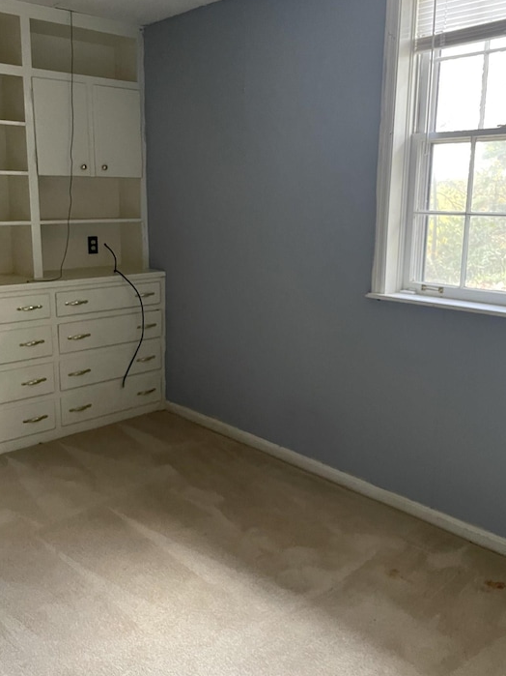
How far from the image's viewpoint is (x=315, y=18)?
2.85 metres

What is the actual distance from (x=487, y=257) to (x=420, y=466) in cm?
95

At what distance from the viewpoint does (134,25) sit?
3733mm

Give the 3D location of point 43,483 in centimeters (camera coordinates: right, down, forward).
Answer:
(-104, 72, 311)

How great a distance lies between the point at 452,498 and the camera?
2715 mm

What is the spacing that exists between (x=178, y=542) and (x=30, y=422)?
1.36m

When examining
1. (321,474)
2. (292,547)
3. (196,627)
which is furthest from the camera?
(321,474)

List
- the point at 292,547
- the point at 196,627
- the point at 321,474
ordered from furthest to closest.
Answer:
the point at 321,474, the point at 292,547, the point at 196,627

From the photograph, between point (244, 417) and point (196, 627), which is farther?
point (244, 417)

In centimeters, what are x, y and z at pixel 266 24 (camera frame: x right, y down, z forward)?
(7, -156, 307)

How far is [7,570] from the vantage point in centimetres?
239

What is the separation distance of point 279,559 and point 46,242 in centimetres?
245

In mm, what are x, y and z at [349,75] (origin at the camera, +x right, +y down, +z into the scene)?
(430, -1172, 2767)

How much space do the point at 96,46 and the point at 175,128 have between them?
0.83 meters

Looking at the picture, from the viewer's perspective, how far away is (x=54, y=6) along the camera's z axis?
335 centimetres

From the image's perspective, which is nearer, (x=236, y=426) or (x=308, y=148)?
(x=308, y=148)

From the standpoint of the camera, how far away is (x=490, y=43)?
7.98 ft

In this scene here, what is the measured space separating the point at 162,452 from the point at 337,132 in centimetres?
192

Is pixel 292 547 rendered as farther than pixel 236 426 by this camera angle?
No

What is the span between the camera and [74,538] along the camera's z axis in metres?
2.63

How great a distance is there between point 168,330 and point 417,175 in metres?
1.95

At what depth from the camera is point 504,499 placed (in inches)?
101

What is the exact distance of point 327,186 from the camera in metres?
2.94
